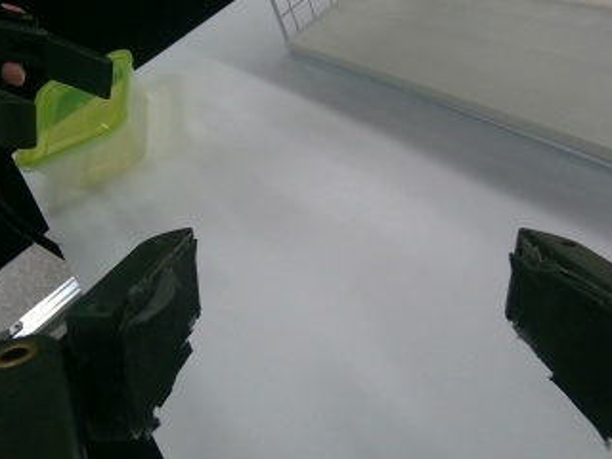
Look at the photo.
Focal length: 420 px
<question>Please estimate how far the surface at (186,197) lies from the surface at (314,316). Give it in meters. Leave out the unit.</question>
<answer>0.164</answer>
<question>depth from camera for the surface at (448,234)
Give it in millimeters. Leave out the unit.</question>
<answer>255</answer>
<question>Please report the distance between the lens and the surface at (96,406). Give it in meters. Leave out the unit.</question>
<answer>0.065</answer>
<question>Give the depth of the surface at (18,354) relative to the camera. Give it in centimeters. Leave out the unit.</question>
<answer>6.4</answer>
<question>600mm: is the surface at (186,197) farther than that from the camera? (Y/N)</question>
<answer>N</answer>
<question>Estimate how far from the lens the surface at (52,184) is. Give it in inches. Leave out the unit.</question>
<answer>16.6</answer>
